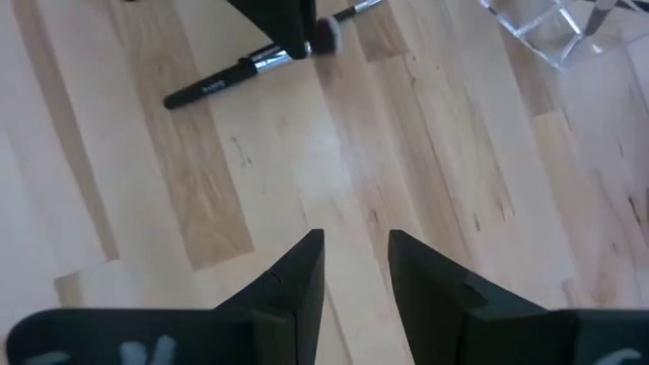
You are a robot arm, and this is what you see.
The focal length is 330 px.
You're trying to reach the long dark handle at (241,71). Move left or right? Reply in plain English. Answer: The answer is left.
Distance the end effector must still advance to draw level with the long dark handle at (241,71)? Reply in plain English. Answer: 0.164 metres ahead.
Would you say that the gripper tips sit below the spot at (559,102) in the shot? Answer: Yes.
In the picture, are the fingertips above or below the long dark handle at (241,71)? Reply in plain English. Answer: In the picture, the fingertips are below the long dark handle at (241,71).
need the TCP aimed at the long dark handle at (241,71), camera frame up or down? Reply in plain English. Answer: That's a move up.
